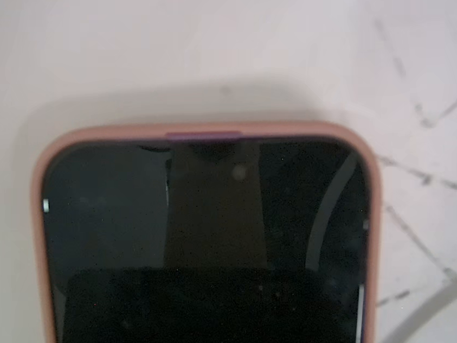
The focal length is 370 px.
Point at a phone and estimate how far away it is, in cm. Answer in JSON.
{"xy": [206, 233], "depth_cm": 7.9}
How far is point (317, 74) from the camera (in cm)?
8.2
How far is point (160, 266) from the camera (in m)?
0.08
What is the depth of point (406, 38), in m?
0.08
